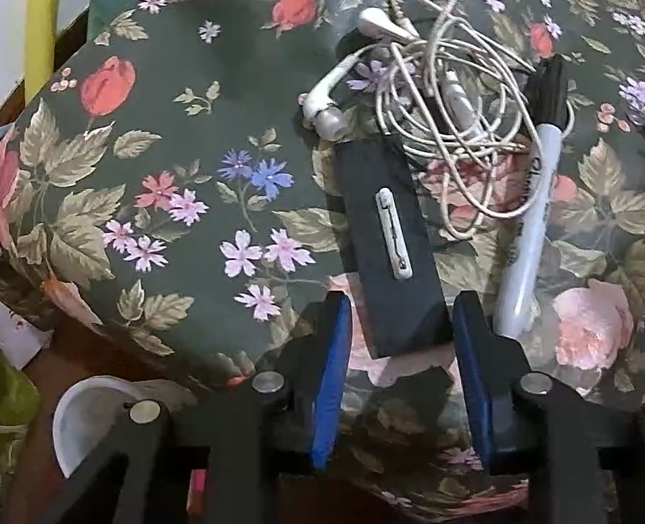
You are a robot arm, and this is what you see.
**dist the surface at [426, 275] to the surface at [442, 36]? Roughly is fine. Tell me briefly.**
~0.10 metres

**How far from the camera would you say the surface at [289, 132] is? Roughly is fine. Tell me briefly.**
Roughly 0.15 metres.

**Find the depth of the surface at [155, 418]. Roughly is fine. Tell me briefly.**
Approximately 0.07 metres.

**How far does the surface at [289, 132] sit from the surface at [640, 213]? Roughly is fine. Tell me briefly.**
Around 0.14 metres.

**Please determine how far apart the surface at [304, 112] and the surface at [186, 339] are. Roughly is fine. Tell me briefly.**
Looks like 0.09 metres.

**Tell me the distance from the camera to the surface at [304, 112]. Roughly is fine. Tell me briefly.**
The depth is 0.15 metres.

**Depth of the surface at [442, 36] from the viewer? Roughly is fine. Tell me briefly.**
The surface at [442, 36] sits about 0.14 metres away.

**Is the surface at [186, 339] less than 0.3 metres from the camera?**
yes

